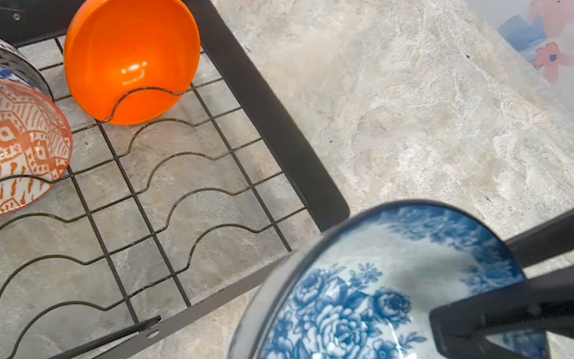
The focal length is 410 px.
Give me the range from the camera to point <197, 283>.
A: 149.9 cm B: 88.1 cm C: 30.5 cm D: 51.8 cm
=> C: 30.5 cm
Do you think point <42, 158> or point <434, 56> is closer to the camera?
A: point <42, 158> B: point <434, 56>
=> A: point <42, 158>
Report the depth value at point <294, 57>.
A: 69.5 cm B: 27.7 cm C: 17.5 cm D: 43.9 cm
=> D: 43.9 cm
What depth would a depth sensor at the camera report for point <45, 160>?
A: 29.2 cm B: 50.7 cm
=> A: 29.2 cm
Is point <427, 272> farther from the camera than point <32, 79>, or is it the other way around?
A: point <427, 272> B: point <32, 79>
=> B: point <32, 79>
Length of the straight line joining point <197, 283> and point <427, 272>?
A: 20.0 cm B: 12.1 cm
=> A: 20.0 cm
